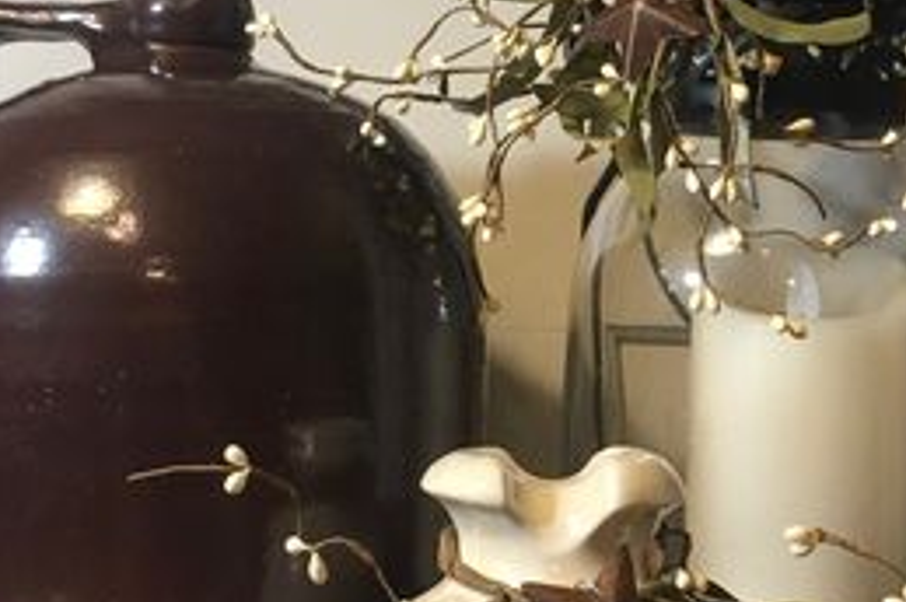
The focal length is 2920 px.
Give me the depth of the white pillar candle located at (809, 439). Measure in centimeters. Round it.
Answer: 106
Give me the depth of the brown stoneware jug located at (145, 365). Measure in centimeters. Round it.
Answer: 99
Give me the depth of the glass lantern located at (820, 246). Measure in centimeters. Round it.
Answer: 102
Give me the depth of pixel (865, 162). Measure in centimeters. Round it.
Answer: 111
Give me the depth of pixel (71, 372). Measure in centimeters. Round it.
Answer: 99
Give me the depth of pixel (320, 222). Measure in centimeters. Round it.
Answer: 102
